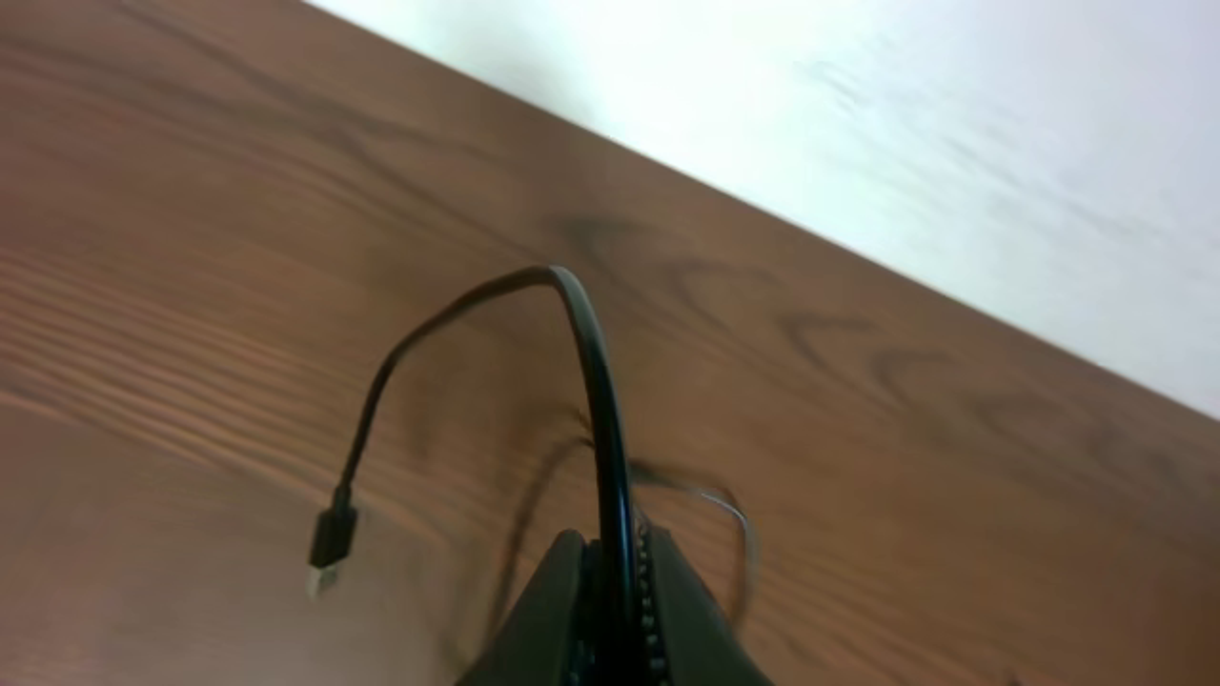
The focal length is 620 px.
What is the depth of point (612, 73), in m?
0.474
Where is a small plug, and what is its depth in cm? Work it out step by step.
Pixel: (336, 521)
Edge pixels: (321, 591), (340, 506)
Size in the image = √((340 − 321)² + (591 − 506)²) = 87 px
Actual size ≈ 4.9 cm
Distance from the camera = focal length × actual size / size in the image = 620 × 4.9 / 87 = 34.9 cm
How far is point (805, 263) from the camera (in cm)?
55.6
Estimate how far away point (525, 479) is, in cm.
41.5
